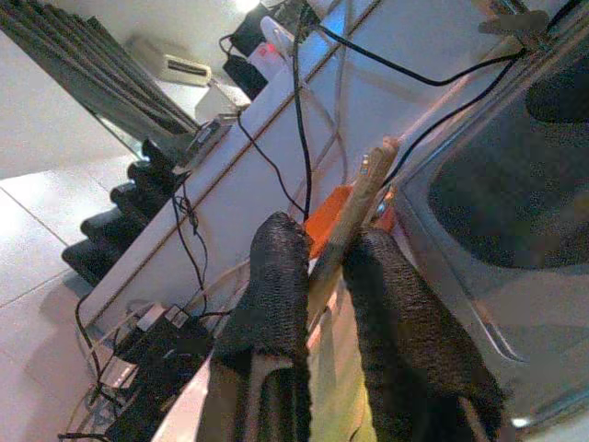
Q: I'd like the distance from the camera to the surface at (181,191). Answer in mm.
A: 577
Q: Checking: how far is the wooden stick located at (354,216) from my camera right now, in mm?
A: 91
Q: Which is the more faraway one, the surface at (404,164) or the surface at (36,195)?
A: surface at (36,195)
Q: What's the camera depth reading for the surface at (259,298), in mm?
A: 68
